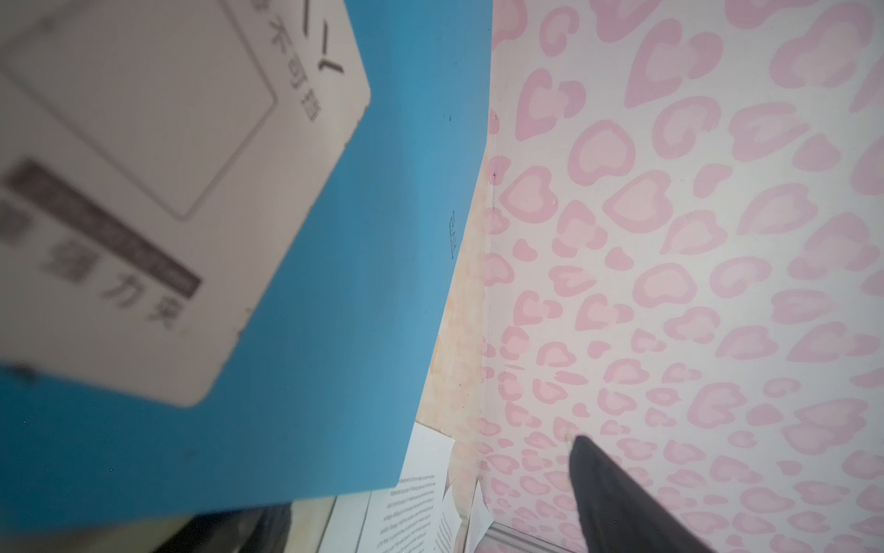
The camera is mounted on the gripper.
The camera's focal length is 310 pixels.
> Give the distance from the end effector fingertips to the white label at 182,114.
3.7 inches
